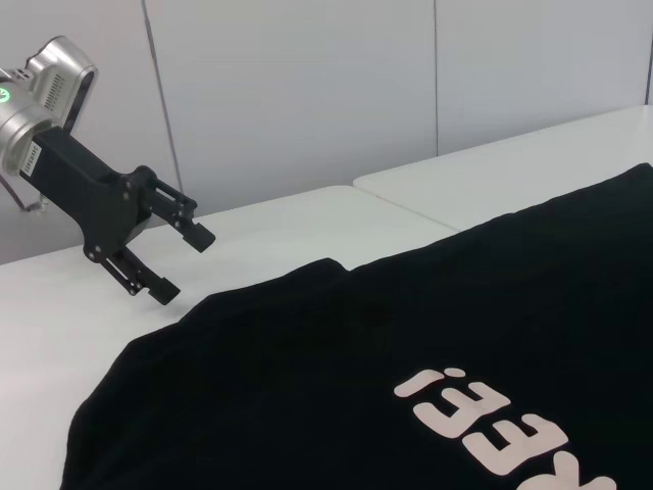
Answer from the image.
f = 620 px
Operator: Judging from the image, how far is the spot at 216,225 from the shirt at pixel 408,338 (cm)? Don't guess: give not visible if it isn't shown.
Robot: 35.4 cm.
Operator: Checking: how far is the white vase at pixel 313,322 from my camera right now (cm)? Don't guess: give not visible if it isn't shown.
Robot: not visible
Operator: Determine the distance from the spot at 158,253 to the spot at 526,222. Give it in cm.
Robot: 38.7 cm.
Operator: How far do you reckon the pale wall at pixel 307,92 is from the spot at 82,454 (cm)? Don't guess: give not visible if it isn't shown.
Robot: 60.6 cm.
